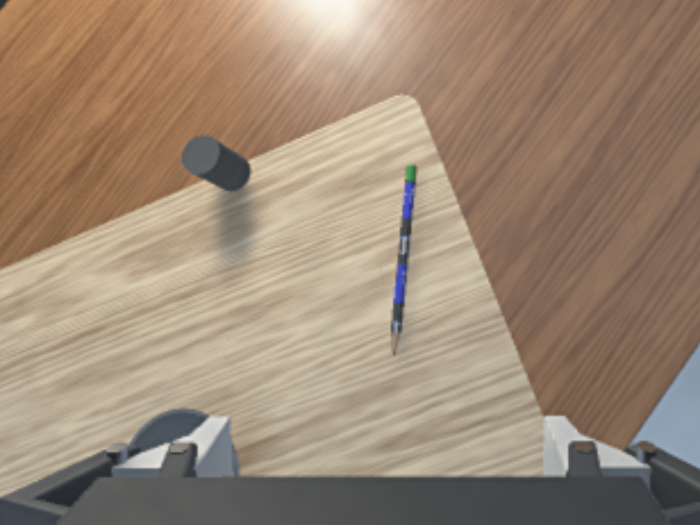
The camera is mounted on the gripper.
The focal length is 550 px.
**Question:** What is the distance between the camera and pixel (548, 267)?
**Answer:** Approximately 38.5 centimeters.

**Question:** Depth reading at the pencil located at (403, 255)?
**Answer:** Roughly 41.4 centimeters.

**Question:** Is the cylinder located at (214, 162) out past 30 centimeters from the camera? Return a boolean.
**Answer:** true

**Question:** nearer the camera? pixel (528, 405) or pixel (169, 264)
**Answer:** Pixel (528, 405) is closest.

